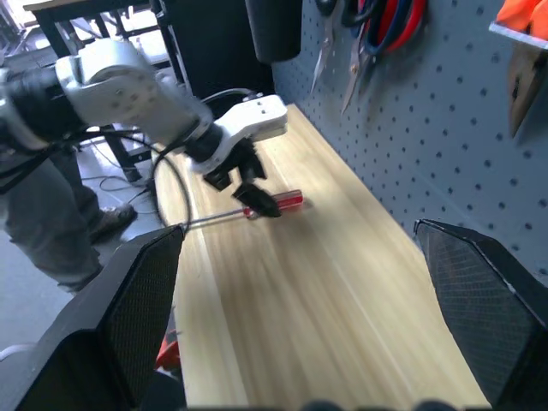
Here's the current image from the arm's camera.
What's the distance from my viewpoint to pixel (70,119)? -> roughly 0.278 m
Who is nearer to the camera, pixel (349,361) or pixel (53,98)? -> pixel (53,98)
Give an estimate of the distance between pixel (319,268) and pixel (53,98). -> roughly 0.305 m
